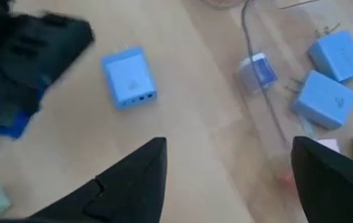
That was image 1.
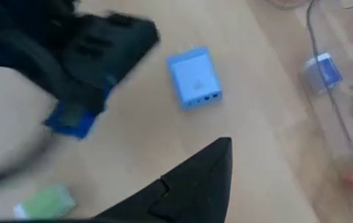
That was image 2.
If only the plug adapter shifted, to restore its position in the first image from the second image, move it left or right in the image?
left
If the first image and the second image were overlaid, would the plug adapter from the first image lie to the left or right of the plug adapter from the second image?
left
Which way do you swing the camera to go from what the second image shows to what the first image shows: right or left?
right
